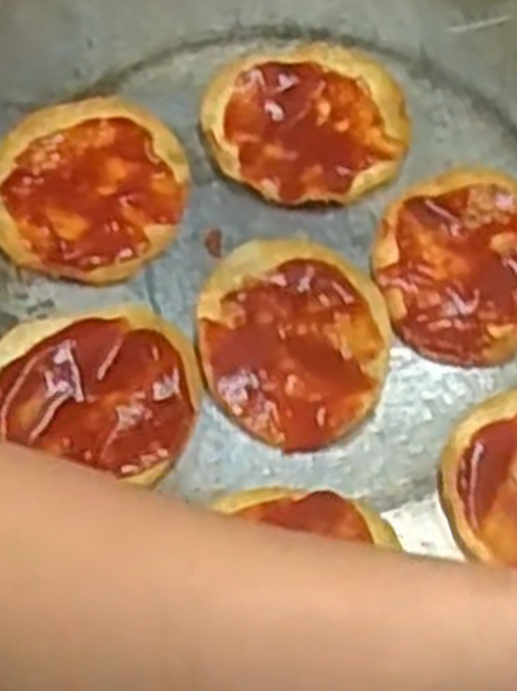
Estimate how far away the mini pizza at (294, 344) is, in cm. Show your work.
Endpoints: (292, 238), (292, 452)
True size ~ 9.6 cm
Size in pixels = 452 - 238 = 214 px
Focal length ~ 1170 px
Distance from the camera = focal length * true size / size in pixels = 1170 * 9.6 / 214 = 52.5 cm
